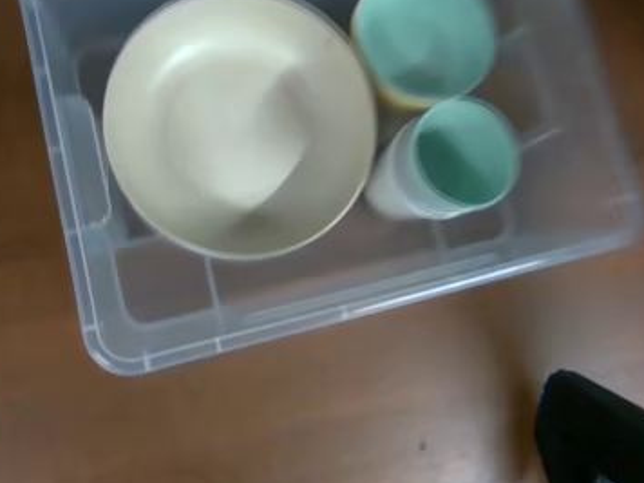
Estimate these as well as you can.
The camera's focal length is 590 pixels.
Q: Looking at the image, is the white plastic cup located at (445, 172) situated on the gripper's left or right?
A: With respect to the fingers, the white plastic cup located at (445, 172) is located on the right.
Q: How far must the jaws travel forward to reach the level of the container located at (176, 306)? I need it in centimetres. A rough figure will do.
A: Along the tool axis, the container located at (176, 306) sits beyond the tool tip by 32 centimetres.
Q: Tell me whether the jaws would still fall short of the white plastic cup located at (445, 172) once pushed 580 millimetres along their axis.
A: no
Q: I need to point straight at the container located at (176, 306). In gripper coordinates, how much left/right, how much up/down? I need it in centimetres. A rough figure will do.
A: To line the gripper up with the container located at (176, 306) in its own frame, it should move 7 centimetres to the left and 21 centimetres down.
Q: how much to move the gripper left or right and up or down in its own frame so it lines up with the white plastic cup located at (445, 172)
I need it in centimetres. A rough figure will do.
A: The alignment correction needed for the white plastic cup located at (445, 172) in the tool frame is 14 centimetres to the right and 11 centimetres down.
